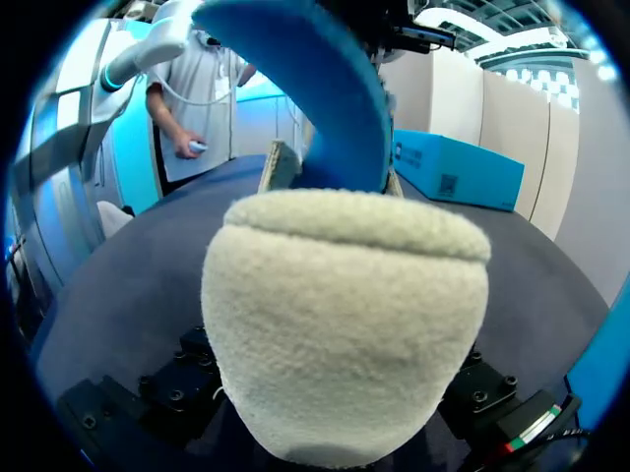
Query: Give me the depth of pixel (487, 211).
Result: 0.375 meters
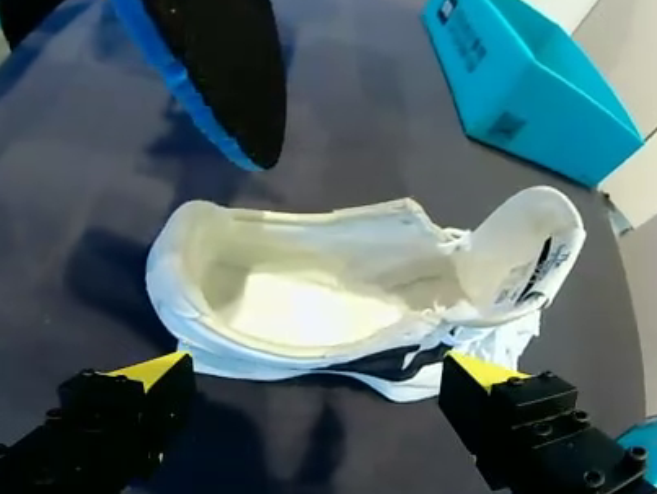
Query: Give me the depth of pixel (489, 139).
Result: 0.397 meters
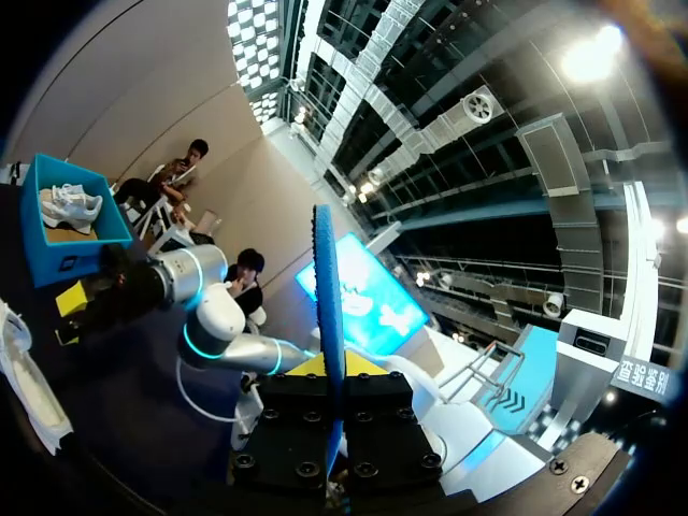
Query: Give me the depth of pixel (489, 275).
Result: 5.162 meters
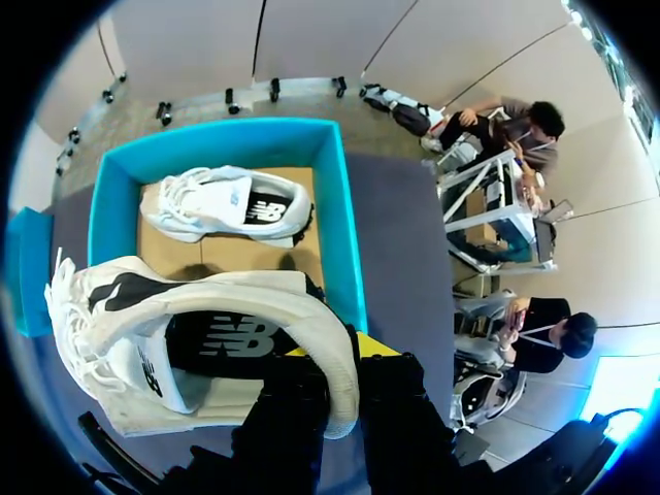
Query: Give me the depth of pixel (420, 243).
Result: 0.466 meters
